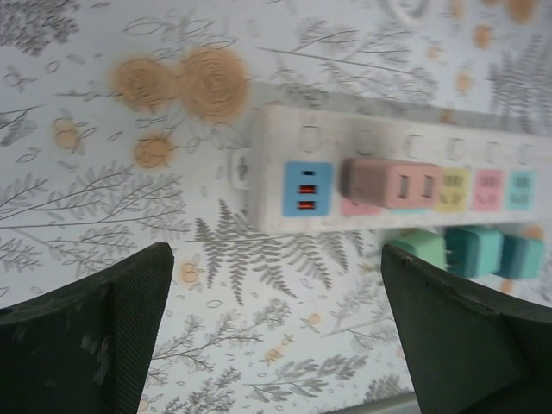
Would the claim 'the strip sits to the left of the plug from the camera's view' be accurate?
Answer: yes
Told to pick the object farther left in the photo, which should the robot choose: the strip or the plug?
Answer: the strip
